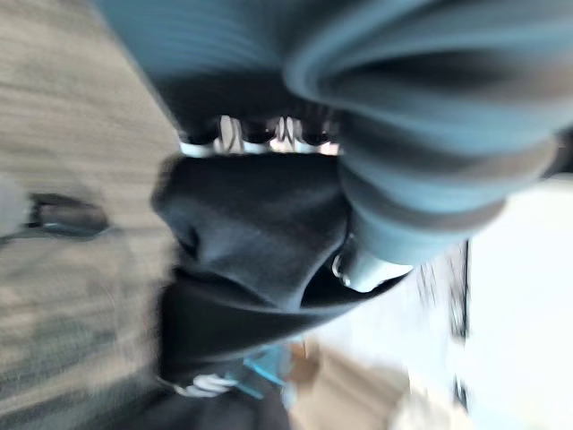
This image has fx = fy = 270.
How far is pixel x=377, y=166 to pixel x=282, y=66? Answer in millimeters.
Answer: I get 34 mm.
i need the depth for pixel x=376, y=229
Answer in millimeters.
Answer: Approximately 80 mm.
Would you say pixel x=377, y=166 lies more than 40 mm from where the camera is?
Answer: Yes
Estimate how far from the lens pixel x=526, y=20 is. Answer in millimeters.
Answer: Around 39 mm.
